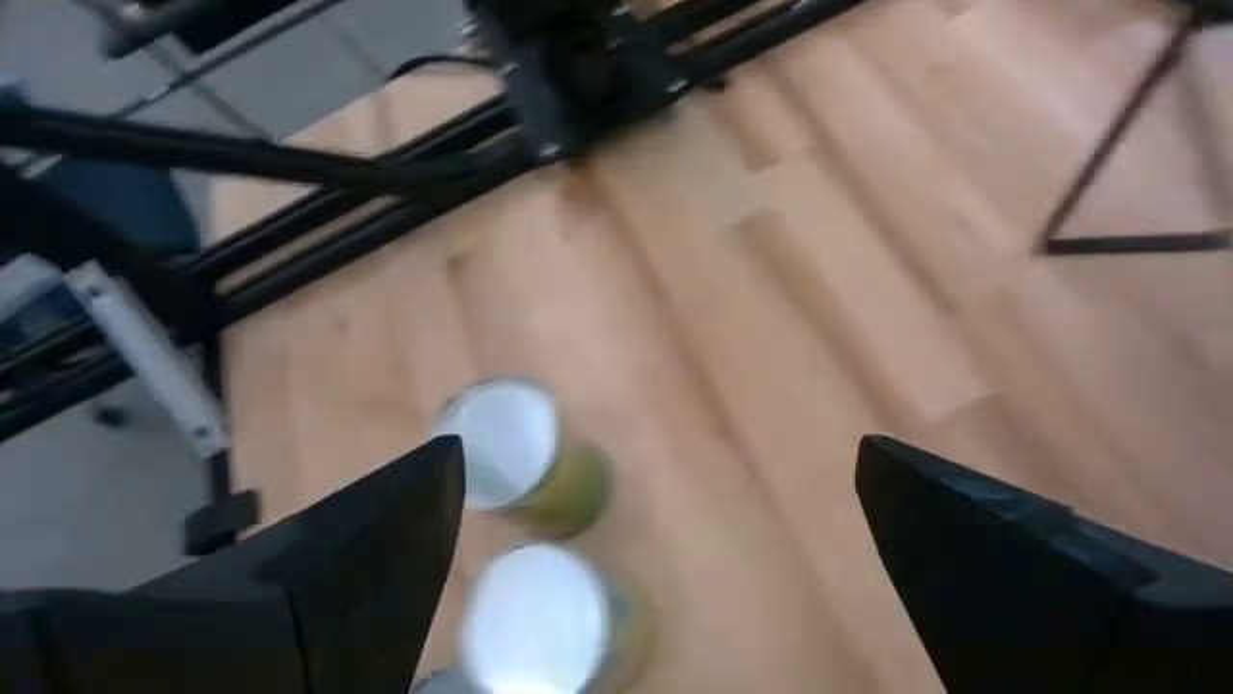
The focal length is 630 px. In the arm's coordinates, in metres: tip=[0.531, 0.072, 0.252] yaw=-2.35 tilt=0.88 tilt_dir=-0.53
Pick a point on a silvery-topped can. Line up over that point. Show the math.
Silvery-topped can: pixel (536, 471)
Spot straight below the gripper: (773, 603)
Gap right in the picture ≈ -0.094 m
Gap up in the picture ≈ 0.049 m
Picture right, in the arm's axes = (cos(yaw), sin(yaw)) = (cos(-2.35), sin(-2.35)) = (-0.703, -0.711)
Picture up, in the arm's axes = (-sin(yaw), cos(yaw)) = (0.711, -0.703)
Move = gap right × picture right + gap up × picture up = -0.094 × (-0.703, -0.711) + 0.049 × (0.711, -0.703) = (0.101, 0.032) m
Goal = tip + move = (0.531, 0.072) + (0.101, 0.032) = (0.632, 0.104) m
Distance to move = √(0.101² + 0.032²) = 0.106 m
Lined up before the move (within 0.02 m)? 0.106 ≥ 0.02, so no
